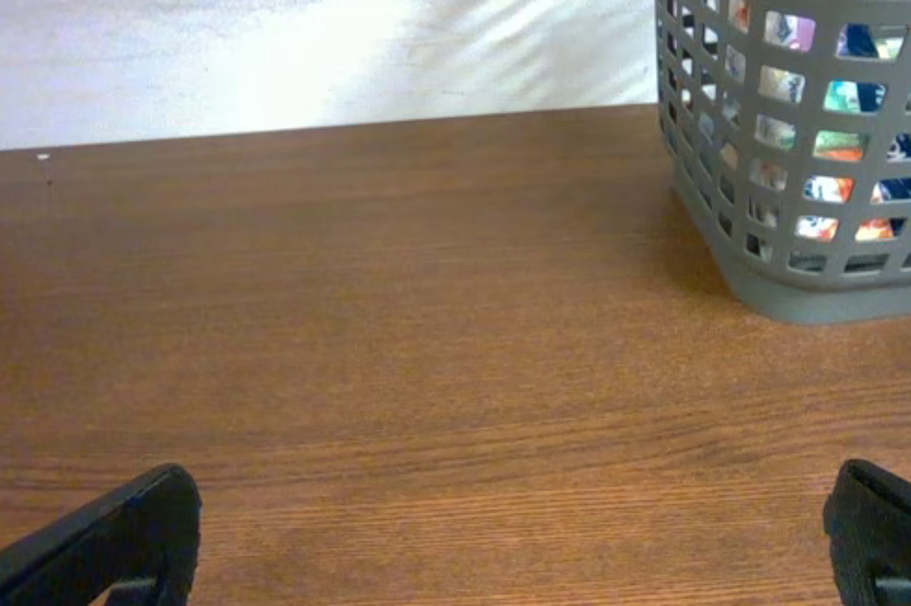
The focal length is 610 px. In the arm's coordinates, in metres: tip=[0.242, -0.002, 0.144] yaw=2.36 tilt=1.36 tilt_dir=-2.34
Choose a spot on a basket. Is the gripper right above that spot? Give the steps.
Basket: pixel (895, 106)
Going straight down, the gripper lands: below the image
Error right in the image ≈ 0.146 m
Error up in the image ≈ 0.185 m
Image right, in the arm's axes = (cos(yaw), sin(yaw)) = (cos(2.36), sin(2.36)) = (-0.710, 0.704)
Image up, in the arm's axes = (-sin(yaw), cos(yaw)) = (-0.704, -0.710)
Move = error right × image right + error up × image up = 0.146 × (-0.710, 0.704) + 0.185 × (-0.704, -0.710) = (-0.234, -0.029) m
New position = tip + move = (0.242, -0.002) + (-0.234, -0.029) = (0.008, -0.031) m
Distance to move = √((-0.234)² + (-0.029)²) = 0.236 m
Lined up (within 0.02 m)? 0.236 ≥ 0.02, so no
